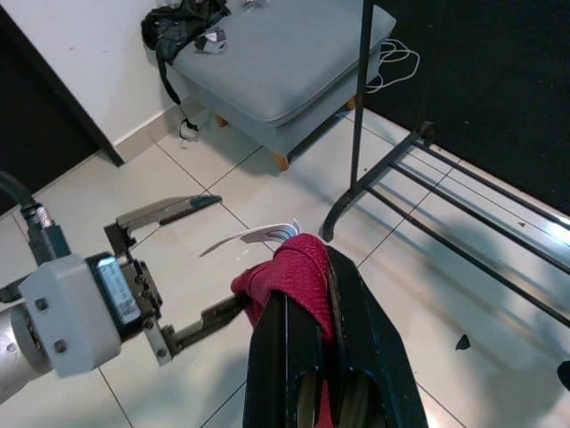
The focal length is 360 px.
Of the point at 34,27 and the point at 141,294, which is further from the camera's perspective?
the point at 34,27

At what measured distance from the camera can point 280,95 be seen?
872 millimetres

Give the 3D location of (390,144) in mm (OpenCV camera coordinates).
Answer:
(341, -212, 1160)

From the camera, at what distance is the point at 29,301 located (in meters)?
0.18

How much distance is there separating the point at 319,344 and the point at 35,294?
0.17 meters

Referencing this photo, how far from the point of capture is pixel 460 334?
841 millimetres

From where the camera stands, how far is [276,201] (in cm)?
110.7

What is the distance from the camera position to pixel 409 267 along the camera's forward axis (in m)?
0.94

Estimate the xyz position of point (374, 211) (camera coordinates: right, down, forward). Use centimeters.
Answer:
(25.9, 0.6, 104.1)

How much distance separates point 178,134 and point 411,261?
3.021 feet

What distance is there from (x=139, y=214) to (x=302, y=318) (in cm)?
18.5

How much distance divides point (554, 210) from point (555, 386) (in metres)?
0.44

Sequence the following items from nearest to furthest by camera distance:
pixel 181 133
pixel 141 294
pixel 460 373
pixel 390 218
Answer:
1. pixel 141 294
2. pixel 460 373
3. pixel 390 218
4. pixel 181 133

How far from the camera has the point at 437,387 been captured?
0.79 m

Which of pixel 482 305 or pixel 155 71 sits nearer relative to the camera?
pixel 482 305

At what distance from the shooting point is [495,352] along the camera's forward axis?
2.670ft

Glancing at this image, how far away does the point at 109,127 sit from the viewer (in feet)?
3.86

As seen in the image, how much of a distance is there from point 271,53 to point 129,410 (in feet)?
3.13

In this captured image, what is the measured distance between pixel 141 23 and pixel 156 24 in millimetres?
57

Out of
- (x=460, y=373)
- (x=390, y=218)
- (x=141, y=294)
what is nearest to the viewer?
(x=141, y=294)

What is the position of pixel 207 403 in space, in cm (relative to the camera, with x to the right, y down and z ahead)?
(-18.1, 45.4, 83.5)

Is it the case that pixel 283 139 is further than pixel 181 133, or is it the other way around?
pixel 181 133

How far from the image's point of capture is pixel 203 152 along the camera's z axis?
1.25m
